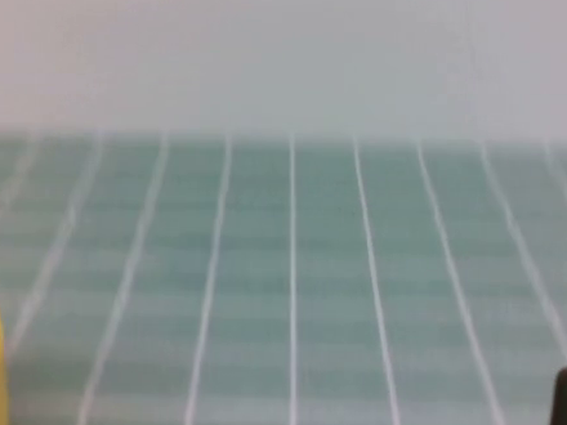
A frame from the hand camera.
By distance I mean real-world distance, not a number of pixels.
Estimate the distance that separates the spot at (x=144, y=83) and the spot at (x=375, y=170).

18.3 cm

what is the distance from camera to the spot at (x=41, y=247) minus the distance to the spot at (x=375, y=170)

-9.5 cm

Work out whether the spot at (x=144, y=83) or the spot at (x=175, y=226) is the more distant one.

the spot at (x=144, y=83)

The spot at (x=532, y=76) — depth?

58.2 cm

